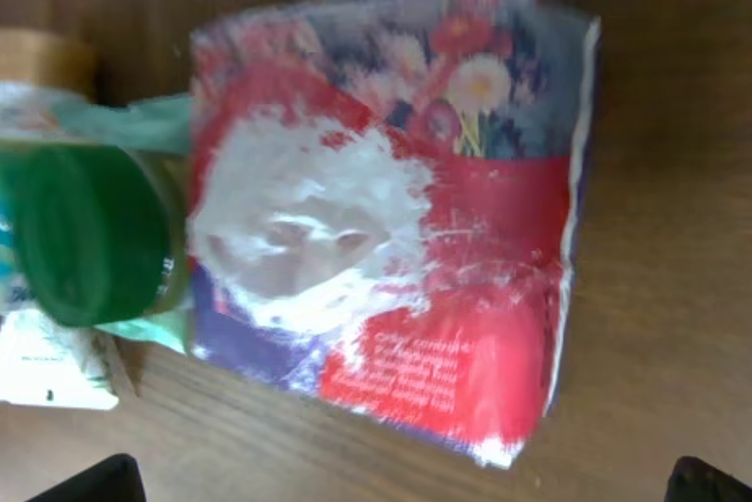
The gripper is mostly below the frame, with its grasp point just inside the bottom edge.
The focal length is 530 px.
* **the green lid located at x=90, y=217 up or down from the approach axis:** up
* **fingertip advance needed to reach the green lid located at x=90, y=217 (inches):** 3.6
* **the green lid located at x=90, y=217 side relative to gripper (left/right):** left
